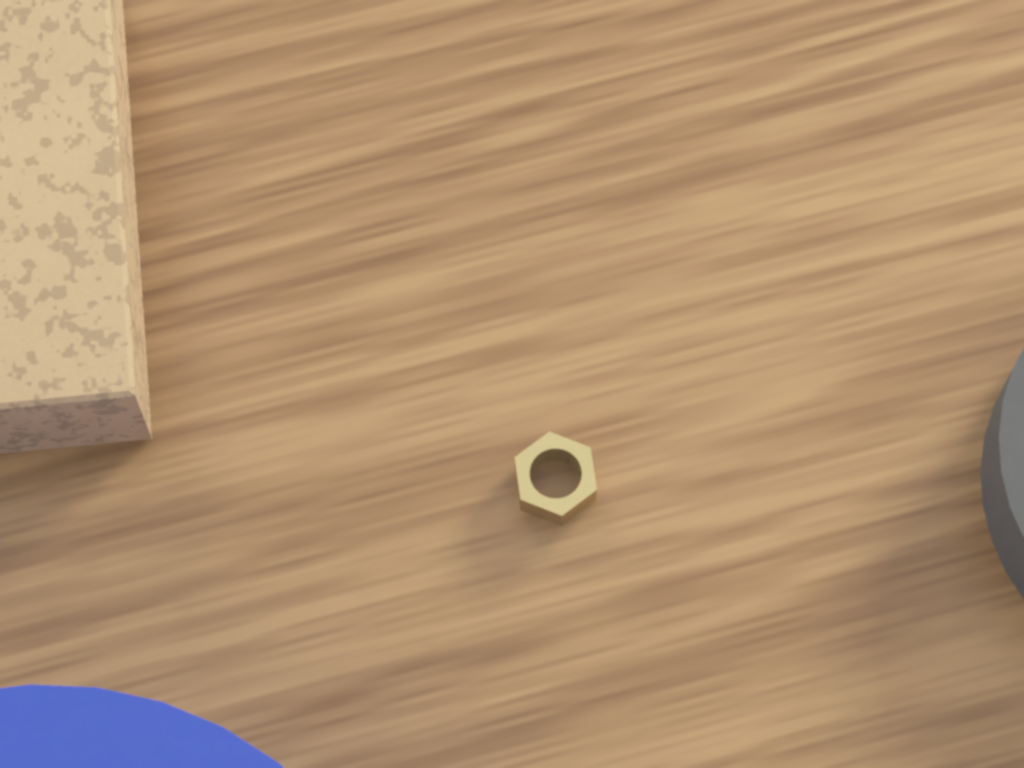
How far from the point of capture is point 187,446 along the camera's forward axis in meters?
0.483

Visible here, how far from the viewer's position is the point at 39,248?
469mm

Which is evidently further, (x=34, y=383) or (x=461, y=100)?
(x=461, y=100)

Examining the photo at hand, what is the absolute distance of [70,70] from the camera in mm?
479

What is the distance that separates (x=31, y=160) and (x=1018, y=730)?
0.188 meters

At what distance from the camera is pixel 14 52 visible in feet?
1.574

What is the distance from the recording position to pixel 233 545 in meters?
0.478

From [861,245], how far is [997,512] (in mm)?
55

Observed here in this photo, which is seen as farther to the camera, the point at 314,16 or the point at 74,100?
the point at 314,16

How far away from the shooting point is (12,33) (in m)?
0.481

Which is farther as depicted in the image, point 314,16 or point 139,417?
point 314,16

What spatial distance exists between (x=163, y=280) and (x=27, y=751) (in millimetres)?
105

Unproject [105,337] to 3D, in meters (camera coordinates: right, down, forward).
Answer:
(-0.066, -0.008, 0.464)

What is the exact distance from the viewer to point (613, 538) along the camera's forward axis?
0.478 metres

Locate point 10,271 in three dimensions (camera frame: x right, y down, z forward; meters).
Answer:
(-0.082, -0.018, 0.467)

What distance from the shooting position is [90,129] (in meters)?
0.475

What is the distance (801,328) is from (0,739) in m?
0.157
